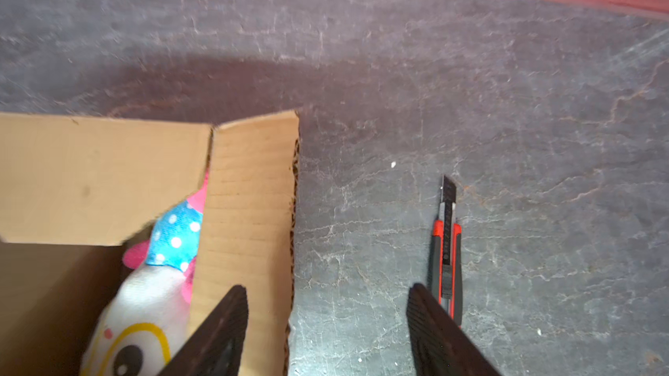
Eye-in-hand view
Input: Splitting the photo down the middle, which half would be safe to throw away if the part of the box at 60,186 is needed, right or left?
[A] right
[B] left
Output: A
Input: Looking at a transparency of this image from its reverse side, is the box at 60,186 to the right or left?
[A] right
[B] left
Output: A
